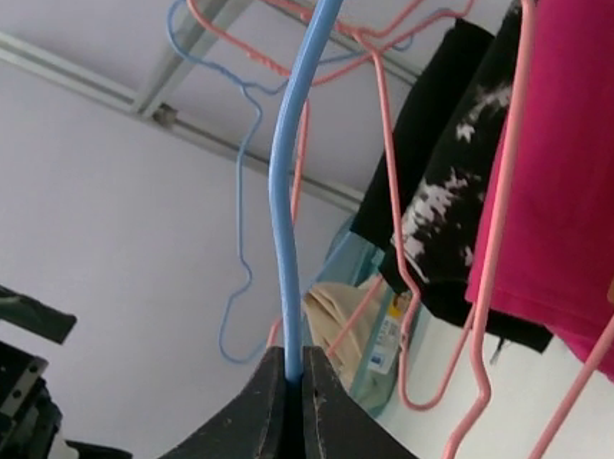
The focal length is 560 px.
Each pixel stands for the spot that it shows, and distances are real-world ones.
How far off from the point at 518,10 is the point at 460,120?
0.343 ft

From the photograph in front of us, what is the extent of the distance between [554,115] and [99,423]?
898 millimetres

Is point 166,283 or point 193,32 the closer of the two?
point 193,32

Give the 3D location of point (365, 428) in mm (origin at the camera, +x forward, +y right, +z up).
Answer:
(86, 9, -31)

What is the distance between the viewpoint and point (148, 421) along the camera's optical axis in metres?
0.988

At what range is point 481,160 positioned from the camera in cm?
42.0

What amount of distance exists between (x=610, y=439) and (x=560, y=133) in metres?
0.340

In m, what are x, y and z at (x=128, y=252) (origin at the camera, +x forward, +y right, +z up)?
(0.950, -0.303, -0.040)

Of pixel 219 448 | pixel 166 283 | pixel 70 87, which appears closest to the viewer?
pixel 219 448

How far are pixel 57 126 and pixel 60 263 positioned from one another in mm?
219

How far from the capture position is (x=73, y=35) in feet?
2.933

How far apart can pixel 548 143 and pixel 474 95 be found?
0.107 meters

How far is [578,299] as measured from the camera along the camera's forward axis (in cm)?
34.3

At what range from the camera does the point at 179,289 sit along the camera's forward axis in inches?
38.82

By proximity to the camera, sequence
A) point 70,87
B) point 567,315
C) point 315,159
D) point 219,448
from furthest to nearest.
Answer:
1. point 315,159
2. point 70,87
3. point 567,315
4. point 219,448

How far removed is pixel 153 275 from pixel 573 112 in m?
0.768

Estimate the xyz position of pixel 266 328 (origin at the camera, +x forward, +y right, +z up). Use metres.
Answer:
(1.048, -0.076, -0.187)

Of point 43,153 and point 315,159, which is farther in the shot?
point 315,159

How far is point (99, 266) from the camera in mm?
938

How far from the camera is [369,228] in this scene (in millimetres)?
504

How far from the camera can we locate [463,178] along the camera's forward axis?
0.418m

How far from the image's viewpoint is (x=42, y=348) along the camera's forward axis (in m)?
0.919

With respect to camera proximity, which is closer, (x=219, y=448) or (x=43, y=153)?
(x=219, y=448)
